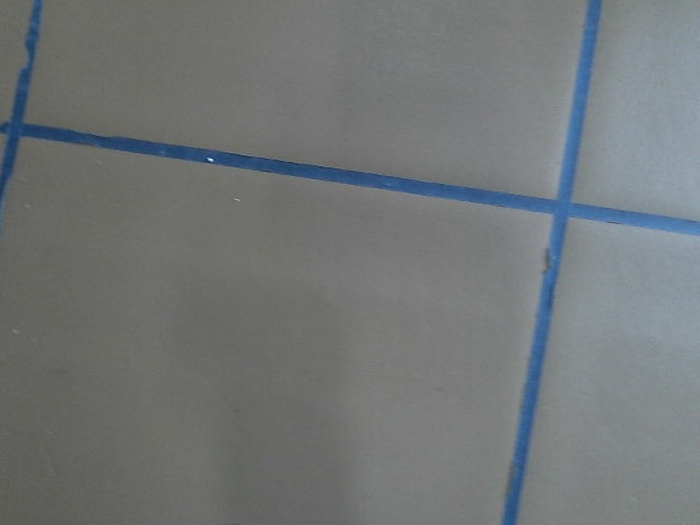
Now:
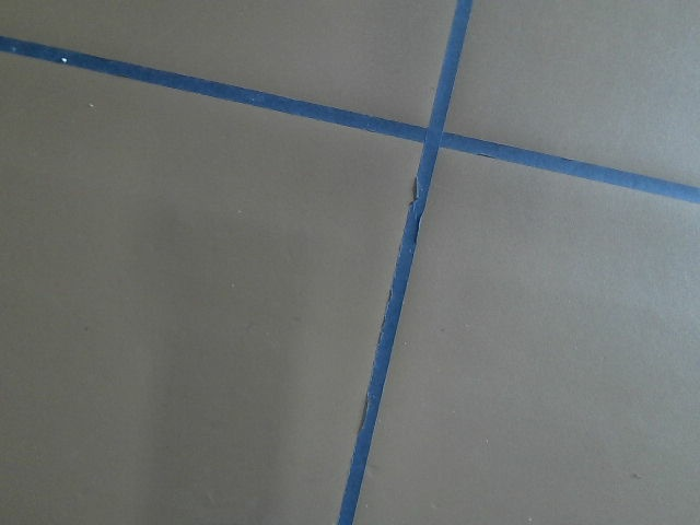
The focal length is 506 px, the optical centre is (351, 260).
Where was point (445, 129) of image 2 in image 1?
[573, 200]
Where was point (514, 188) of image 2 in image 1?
[643, 252]
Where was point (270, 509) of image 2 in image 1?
out of view
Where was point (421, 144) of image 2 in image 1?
[551, 216]
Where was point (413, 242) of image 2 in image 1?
[550, 309]
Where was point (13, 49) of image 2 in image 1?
[162, 153]
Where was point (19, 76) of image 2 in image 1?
[169, 176]
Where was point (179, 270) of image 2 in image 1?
[327, 348]
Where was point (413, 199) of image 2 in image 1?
[547, 268]
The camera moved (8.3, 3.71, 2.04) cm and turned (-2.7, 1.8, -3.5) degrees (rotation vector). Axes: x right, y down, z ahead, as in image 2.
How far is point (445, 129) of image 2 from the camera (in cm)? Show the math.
In image 1: (573, 200)
Lens distortion: small
With the camera's turn undone = (573, 200) rotated by (2.7, -1.8, 3.5) degrees = (560, 190)
Shift in x = 560 - 445 = 115 px
Pixels from centre = 560 - 351 = 209 px
Depth = (focal length * move right - pixels from centre * move ahead) / shift = (506 * 8.3 - 209 * 2.04) / 115 = (4199.8 - 426.36) / 115 = 3773.44 / 115 = 32.8 cm
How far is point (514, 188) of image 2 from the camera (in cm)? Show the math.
In image 1: (643, 252)
Lens distortion: small
With the camera's turn undone = (643, 252) rotated by (2.7, -1.8, 3.5) degrees = (623, 246)
Shift in x = 623 - 514 = 109 px
Pixels from centre = 623 - 351 = 272 px
Depth = (focal length * move right - pixels from centre * move ahead) / shift = (506 * 8.3 - 272 * 2.04) / 109 = (4199.8 - 554.88) / 109 = 3644.92 / 109 = 33.4 cm
